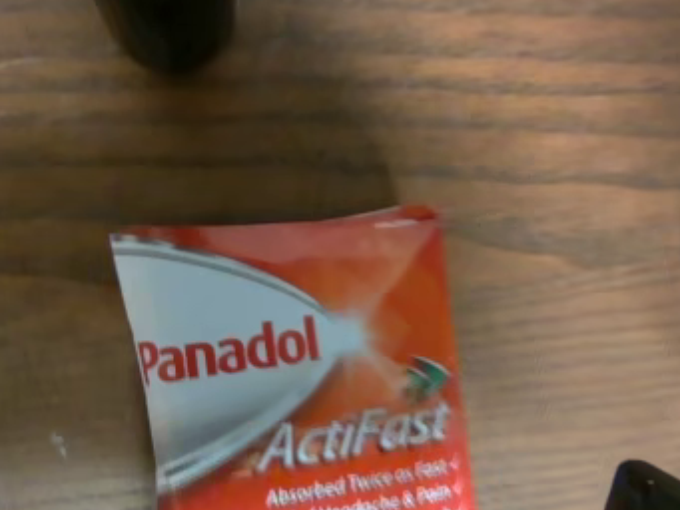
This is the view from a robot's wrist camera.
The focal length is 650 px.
The spot at pixel [60, 68] is at a depth of 15.9 cm.
In the real scene, the spot at pixel [60, 68] and the spot at pixel [369, 128] are separated by 8.0 cm, point to point.
The distance from the camera to the spot at pixel [653, 242] is 18.2 cm.
For the spot at pixel [92, 16] versus the spot at pixel [166, 307], closer to the camera is the spot at pixel [166, 307].
Of the spot at pixel [369, 128] and the spot at pixel [164, 409], the shallower in depth is the spot at pixel [164, 409].
